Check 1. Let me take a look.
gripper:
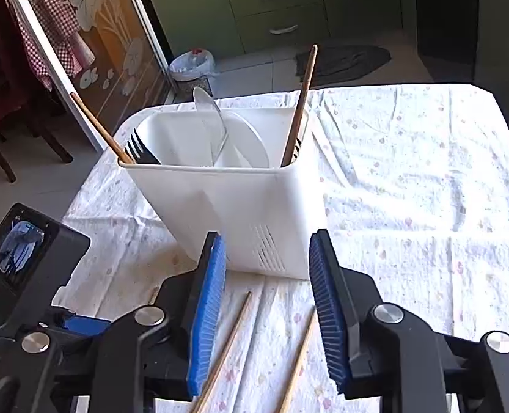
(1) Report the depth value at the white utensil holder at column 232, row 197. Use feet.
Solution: Roughly 0.9 feet
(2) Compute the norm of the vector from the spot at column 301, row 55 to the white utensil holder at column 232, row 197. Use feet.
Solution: Roughly 6.2 feet
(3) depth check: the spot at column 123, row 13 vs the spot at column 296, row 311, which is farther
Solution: The spot at column 123, row 13
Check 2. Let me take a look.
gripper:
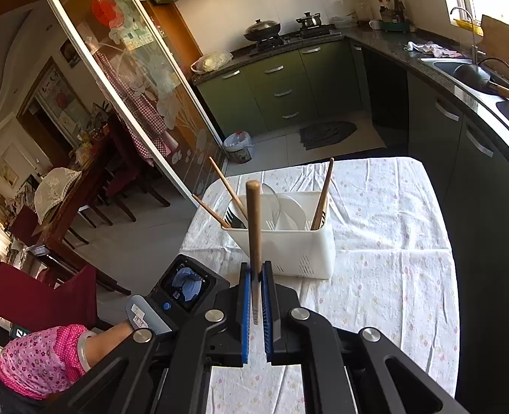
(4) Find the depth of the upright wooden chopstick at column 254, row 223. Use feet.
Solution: Roughly 0.3 feet
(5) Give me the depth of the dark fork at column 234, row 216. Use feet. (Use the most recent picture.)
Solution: Roughly 1.1 feet
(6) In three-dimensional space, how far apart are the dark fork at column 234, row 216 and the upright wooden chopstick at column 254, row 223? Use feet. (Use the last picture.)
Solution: Roughly 0.8 feet
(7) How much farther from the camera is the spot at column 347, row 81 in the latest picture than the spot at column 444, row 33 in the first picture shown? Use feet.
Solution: 1.3 feet
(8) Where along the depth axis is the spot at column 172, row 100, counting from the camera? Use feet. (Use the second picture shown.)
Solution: Roughly 4.6 feet
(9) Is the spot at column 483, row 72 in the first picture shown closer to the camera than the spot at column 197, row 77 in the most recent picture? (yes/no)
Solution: Yes
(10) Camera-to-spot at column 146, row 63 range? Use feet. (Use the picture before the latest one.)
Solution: Roughly 5.7 feet
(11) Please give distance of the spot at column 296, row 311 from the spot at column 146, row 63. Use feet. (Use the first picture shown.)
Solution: Roughly 5.6 feet
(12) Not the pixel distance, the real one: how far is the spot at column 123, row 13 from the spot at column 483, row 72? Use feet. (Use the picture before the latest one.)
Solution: Roughly 5.0 feet
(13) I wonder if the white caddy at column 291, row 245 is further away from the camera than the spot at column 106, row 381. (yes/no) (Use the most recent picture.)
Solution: Yes
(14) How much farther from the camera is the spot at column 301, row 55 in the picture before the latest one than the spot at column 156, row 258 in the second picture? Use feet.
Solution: 1.0 feet
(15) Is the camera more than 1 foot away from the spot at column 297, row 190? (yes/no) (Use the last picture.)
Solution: Yes
